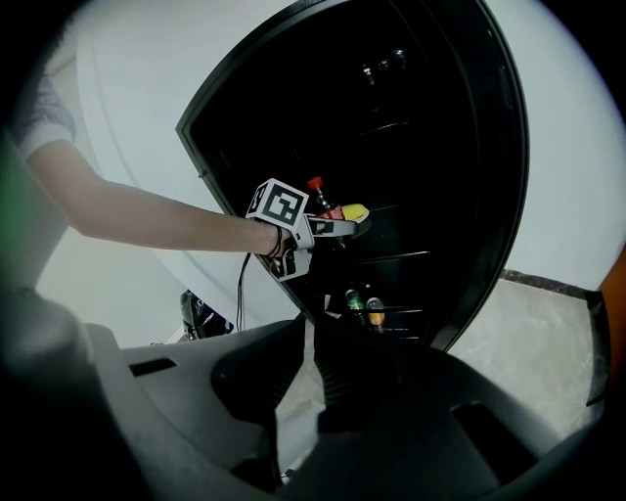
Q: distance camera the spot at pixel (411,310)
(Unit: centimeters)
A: The camera is 35.1 centimeters from the spot at pixel (411,310).
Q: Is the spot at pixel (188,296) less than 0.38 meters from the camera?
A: no
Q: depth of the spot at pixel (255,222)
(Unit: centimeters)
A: 20.1 centimeters.
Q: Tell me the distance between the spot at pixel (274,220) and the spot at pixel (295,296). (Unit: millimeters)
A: approx 225 millimeters
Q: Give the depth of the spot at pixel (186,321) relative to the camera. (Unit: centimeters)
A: Approximately 57.0 centimeters.
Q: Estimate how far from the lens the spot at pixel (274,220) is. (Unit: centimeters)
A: Roughly 20.9 centimeters.
